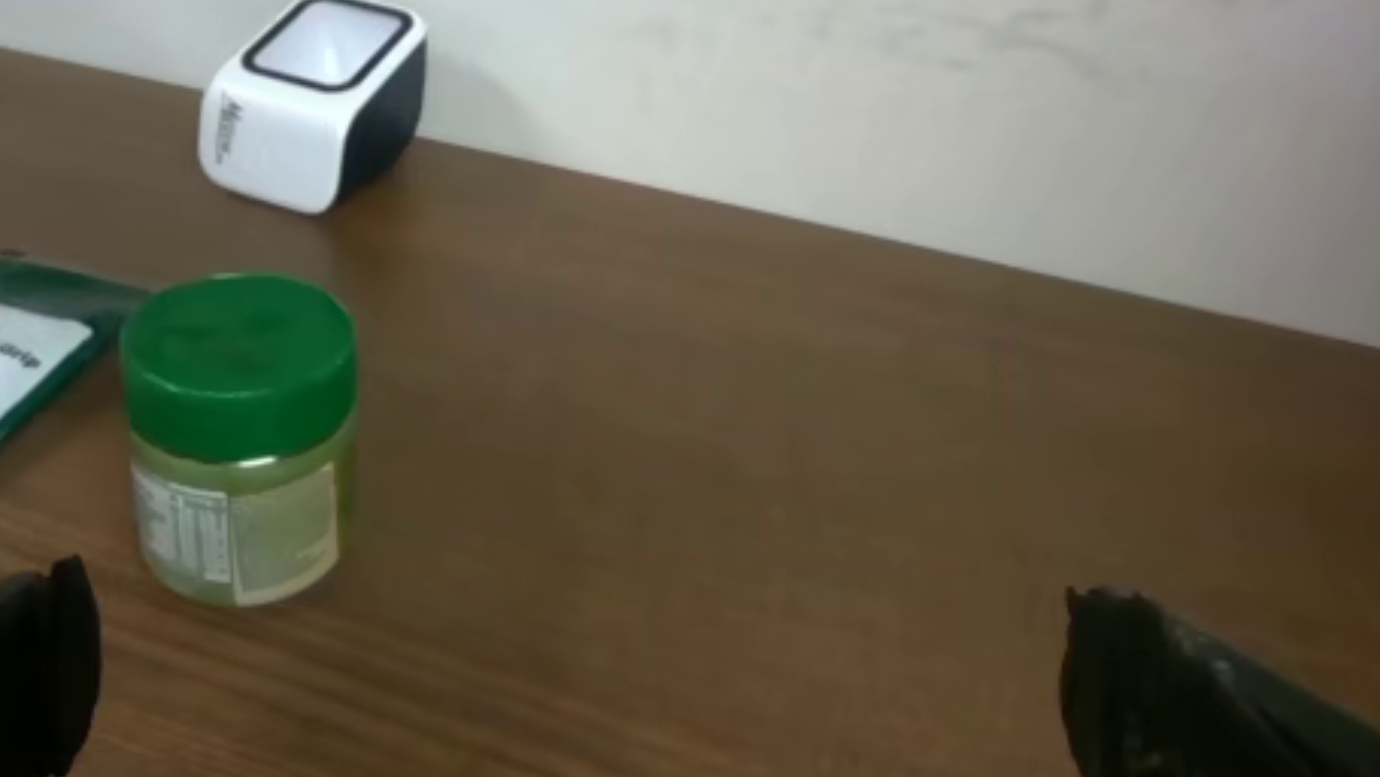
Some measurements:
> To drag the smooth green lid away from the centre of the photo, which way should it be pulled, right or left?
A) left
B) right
A
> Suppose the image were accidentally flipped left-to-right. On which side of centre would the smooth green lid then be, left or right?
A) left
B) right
B
